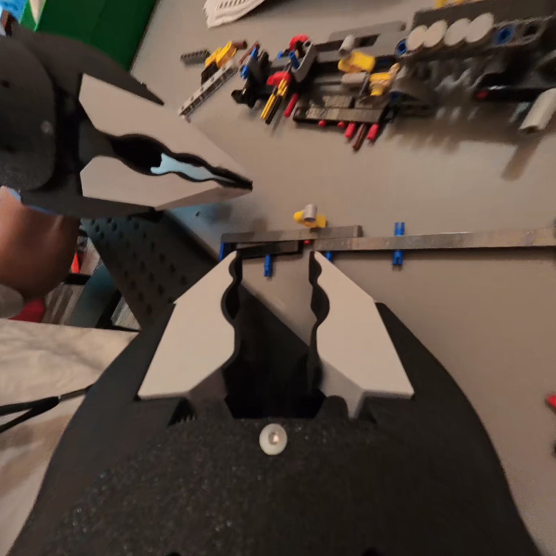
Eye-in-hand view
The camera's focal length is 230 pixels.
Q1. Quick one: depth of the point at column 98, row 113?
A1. ~0.131 metres

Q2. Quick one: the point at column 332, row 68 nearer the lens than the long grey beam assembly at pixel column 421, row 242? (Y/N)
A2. N

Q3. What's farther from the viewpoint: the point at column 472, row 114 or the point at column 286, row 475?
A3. the point at column 472, row 114

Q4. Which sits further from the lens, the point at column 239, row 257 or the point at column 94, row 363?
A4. the point at column 94, row 363

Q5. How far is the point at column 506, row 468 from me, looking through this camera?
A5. ~0.099 metres

